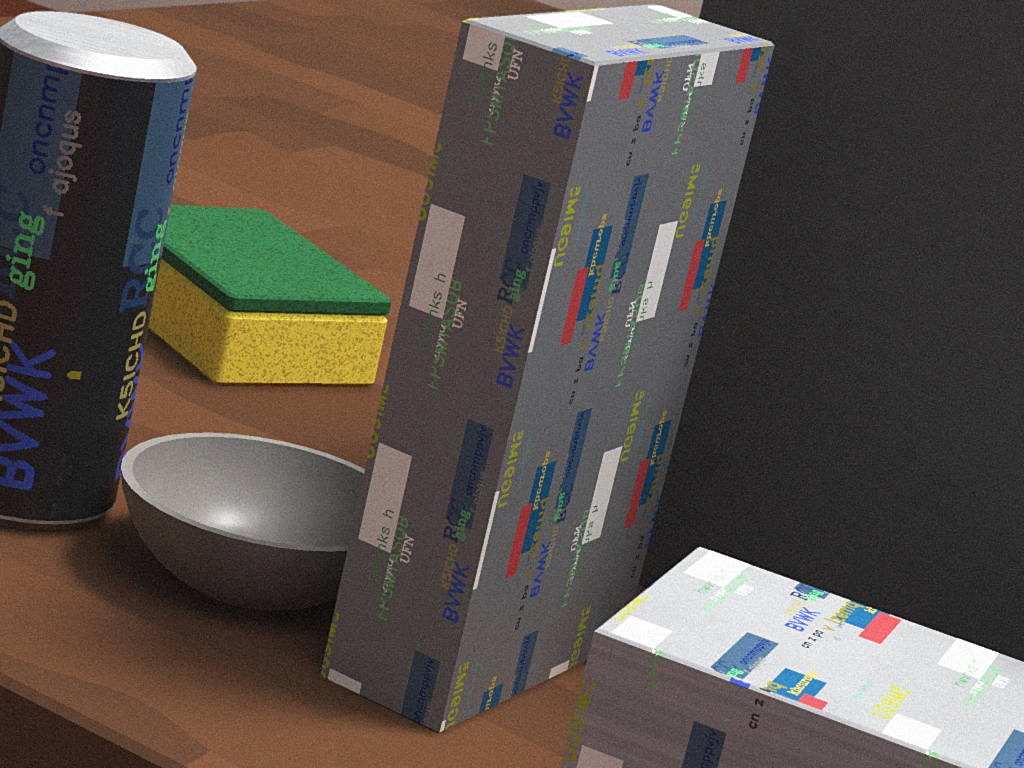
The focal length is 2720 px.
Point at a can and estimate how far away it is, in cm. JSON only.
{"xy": [79, 250], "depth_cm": 71.3}
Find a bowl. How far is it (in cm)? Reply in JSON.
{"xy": [246, 505], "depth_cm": 76.4}
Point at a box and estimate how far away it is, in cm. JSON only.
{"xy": [541, 350], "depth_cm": 65.1}
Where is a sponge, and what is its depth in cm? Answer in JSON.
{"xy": [263, 303], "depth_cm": 88.3}
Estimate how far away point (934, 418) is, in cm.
70.6
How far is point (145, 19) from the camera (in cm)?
140.5
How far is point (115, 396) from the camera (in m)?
0.737
